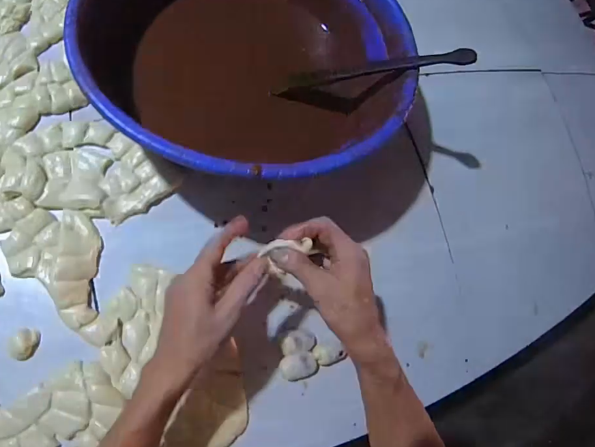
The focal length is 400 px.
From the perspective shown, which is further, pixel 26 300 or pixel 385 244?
pixel 385 244

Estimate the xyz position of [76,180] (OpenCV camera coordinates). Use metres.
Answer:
(-0.272, -0.054, 0.440)

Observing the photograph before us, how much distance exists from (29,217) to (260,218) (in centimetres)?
29.3

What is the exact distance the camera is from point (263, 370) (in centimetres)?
46.1

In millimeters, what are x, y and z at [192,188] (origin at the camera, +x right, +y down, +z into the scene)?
(-130, -43, 481)

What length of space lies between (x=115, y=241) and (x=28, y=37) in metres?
0.370

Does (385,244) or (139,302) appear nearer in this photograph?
(139,302)

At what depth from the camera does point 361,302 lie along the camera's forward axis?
0.357 meters

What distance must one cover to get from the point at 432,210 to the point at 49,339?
55.2cm

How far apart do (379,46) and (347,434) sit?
50.5 cm

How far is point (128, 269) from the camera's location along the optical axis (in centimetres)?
44.1

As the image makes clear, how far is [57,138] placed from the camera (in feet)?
1.472

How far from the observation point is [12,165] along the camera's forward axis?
41.5 centimetres

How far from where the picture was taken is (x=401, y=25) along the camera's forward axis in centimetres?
47.8

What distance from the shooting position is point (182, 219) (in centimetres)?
47.5

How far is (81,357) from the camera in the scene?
1.291 ft

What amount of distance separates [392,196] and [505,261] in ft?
0.791

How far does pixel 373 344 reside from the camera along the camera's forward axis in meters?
0.356

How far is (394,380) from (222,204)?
0.953 ft

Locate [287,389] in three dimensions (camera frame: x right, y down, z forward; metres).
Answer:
(-0.003, 0.201, 0.463)
